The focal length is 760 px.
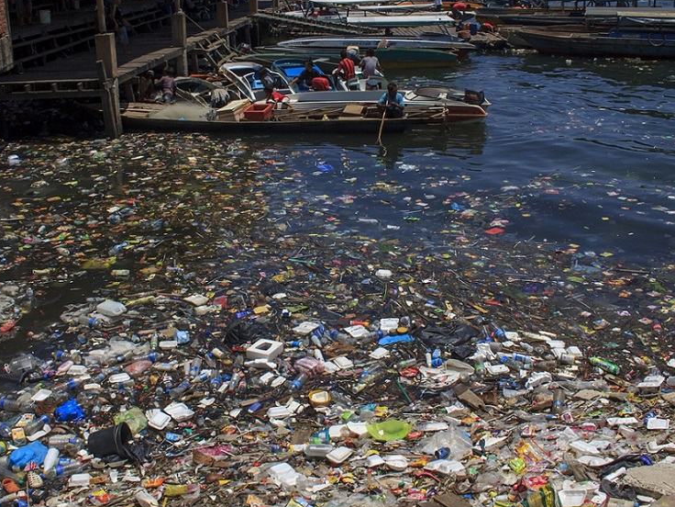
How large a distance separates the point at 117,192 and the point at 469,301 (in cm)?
678

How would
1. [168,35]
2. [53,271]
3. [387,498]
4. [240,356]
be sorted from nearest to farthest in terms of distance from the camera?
1. [387,498]
2. [240,356]
3. [53,271]
4. [168,35]

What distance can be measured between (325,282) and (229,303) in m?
1.24

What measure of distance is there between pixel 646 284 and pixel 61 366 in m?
6.81

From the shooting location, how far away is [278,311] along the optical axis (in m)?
8.32

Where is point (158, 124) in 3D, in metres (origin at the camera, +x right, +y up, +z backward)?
(-4.11, 2.95, -17.19)

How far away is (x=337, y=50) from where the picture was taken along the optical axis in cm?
2655

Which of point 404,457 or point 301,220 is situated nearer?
point 404,457

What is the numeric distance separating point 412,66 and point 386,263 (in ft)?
64.6

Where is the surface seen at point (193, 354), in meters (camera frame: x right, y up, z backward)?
(-1.40, -0.98, -7.41)

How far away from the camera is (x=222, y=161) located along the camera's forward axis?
1519 cm

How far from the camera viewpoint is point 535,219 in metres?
11.9

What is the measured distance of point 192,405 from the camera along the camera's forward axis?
21.7 ft

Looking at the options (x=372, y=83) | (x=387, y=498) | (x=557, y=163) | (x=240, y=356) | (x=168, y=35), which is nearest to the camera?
(x=387, y=498)

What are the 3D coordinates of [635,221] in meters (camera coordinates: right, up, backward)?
(4.56, 0.49, -11.79)

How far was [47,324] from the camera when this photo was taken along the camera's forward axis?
8.06 metres

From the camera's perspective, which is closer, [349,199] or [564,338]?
[564,338]

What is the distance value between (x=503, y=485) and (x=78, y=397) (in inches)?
145

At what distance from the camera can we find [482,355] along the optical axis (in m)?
7.48

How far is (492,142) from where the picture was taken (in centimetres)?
1738

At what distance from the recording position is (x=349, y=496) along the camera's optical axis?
5254 millimetres

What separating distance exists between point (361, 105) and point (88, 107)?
665 cm

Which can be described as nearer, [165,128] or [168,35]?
[165,128]
